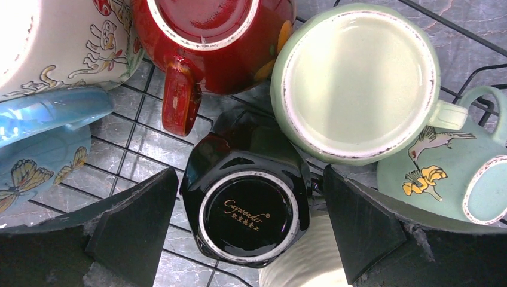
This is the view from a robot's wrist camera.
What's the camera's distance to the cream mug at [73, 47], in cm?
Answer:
Depth: 12.2 centimetres.
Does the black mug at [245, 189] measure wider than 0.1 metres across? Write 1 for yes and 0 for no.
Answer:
0
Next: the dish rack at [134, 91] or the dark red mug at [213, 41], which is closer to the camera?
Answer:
It's the dark red mug.
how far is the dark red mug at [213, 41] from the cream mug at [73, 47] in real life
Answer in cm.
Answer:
Best guess: 6.7 centimetres.
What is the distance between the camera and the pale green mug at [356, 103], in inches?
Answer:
Around 5.0 inches.
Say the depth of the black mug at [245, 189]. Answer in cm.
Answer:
The camera is 11.8 centimetres from the black mug at [245, 189].
